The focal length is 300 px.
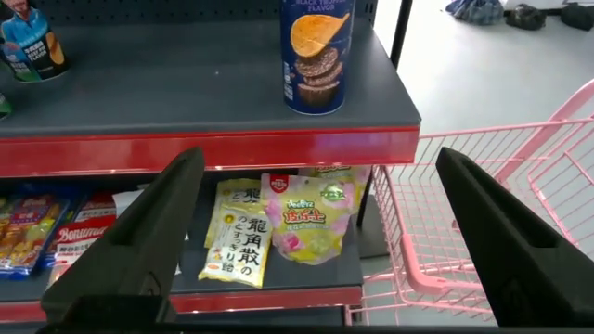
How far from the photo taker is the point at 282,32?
27.0 cm

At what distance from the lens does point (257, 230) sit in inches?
26.23

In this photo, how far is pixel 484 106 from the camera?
2012 mm

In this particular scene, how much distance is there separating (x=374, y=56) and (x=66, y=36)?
18.72 inches

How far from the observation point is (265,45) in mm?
449

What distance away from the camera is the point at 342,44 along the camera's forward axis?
0.870 feet

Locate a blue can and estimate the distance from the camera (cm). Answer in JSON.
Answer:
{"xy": [316, 51], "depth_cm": 26.2}

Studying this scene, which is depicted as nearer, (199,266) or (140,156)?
(140,156)

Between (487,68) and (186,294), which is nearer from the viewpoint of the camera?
(186,294)

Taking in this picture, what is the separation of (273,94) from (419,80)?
2.18m

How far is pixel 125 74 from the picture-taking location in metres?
0.39

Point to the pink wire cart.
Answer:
[418,271]

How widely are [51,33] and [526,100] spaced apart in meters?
2.53

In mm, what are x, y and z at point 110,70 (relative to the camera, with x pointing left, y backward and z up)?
(238, -395, 127)

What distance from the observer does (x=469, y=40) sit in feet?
8.57

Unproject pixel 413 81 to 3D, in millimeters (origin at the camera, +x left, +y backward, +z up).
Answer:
(-866, -2217, 630)

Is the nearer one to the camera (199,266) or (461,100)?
(199,266)

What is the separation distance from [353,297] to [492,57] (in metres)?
2.61

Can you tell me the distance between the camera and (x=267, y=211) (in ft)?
1.89
